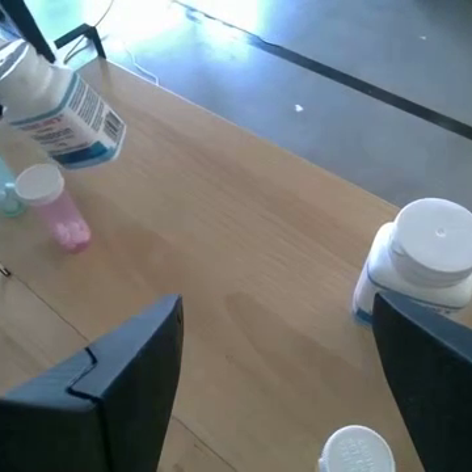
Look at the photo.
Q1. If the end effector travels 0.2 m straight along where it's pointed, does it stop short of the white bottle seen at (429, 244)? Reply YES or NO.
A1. NO

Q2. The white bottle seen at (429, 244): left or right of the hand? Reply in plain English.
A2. The white bottle seen at (429, 244) lies to the gripper's right.

